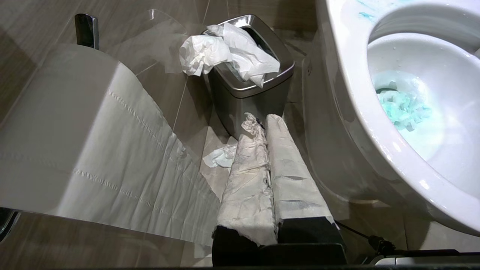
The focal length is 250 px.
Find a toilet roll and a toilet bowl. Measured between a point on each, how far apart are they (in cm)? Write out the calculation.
Toilet roll: pixel (97, 165), depth ≈ 15.0 cm
Toilet bowl: pixel (392, 40), depth ≈ 52.8 cm
Difference in the image plane ≈ 47.8 cm
Depth difference = 52.8 − 15.0 = 37.8 cm
Distance = √(difference in the image plane² + depth difference²) = √(47.8² + 37.8²) = 60.9 cm
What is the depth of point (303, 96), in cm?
95.1
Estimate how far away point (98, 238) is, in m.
0.300
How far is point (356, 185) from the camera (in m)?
0.673
